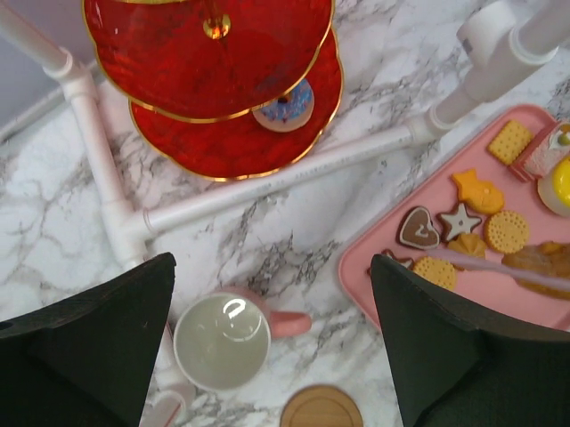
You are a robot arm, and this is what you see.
### Output the position of the pale mug minus the position of the fingertips, along camera axes x right, y down, z forward, in m.
[-0.063, 0.109, 0.236]

